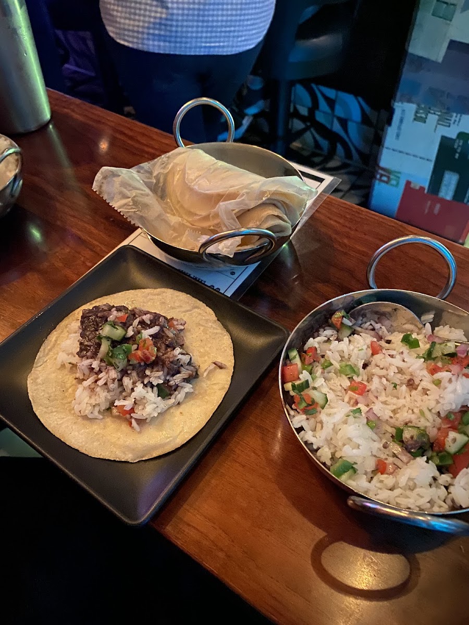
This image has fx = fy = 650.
Tell me the width of the corn tortilla at 118,429 in the real world. A rough figure will do. -> Approx. 14 cm
Estimate how far the corn tortilla at 118,429 lies from the stainless steel bowl at 243,161 in the physical scene. A rough figure will do. -> Approx. 27 cm
I'm about to grab the stainless steel bowl at 243,161. How wide is it? A rough figure will do. -> Approx. 14 cm
Depth-wise, which is further back, the stainless steel bowl at 243,161 or the corn tortilla at 118,429? -> The stainless steel bowl
